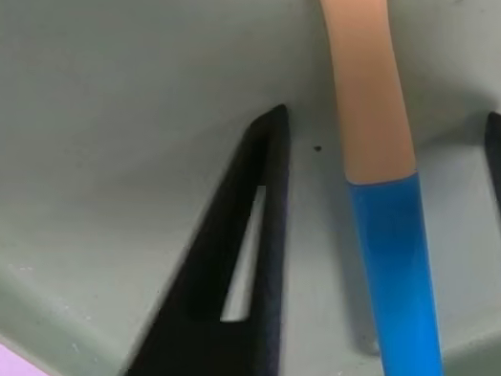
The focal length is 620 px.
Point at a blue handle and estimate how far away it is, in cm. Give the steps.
Location: (386, 203)
Edges: (371, 303), (433, 293)
Span in pixels = √((433 − 371)² + (303 − 293)²) = 63 px
Physical span ≈ 1.3 cm
Distance from the camera = focal length × physical span / span in pixels = 620 × 1.3 / 63 = 12.8 cm
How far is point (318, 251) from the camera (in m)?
0.143
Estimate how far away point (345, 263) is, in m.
0.146
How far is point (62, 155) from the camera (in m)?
0.123
